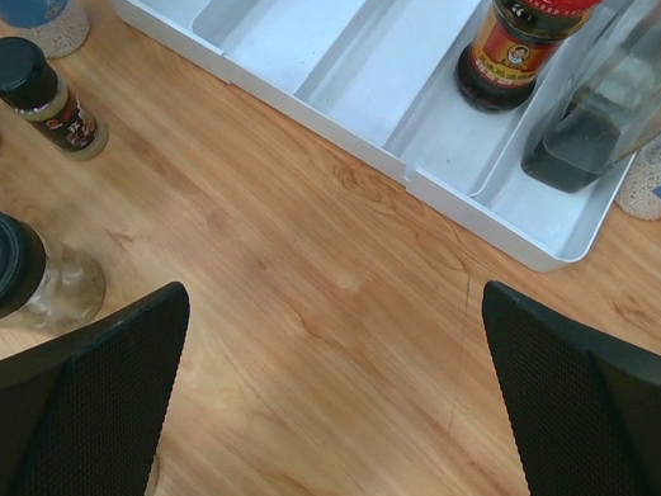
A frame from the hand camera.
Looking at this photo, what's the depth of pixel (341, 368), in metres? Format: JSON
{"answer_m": 0.361}
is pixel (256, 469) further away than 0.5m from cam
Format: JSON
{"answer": false}
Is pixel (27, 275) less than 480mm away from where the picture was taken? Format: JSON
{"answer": true}
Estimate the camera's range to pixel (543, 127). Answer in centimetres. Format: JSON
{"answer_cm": 37.8}
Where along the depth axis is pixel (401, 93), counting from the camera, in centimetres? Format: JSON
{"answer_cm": 41.3}
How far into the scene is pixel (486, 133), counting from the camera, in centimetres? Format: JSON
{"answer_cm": 40.5}
